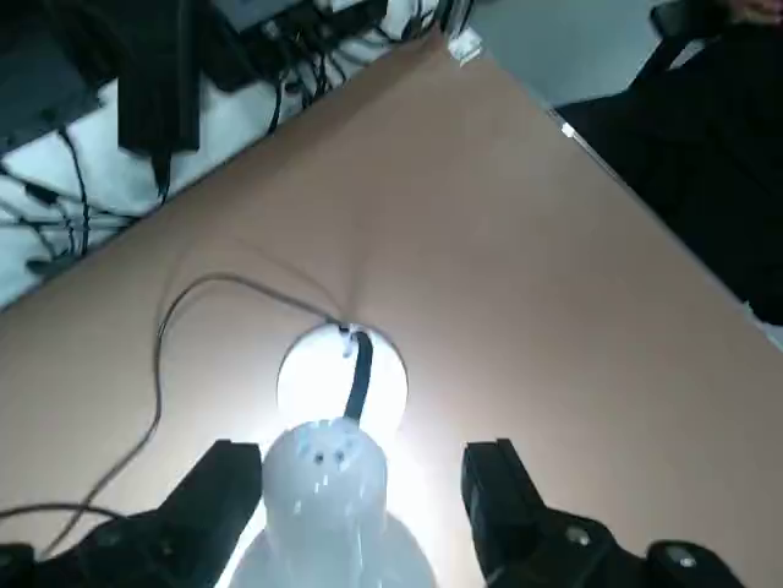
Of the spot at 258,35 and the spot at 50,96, the spot at 258,35 is higher.
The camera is 52.8cm above the table.
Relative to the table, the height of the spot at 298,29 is 5.2cm.
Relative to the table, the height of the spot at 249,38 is 5.1cm.
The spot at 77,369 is 0.0cm above the table.
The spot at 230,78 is 1.7cm above the table.
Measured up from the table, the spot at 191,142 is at 2.9cm.
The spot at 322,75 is 1.6cm above the table.
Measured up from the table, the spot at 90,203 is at 1.5cm.
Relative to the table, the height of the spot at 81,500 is 0.0cm.
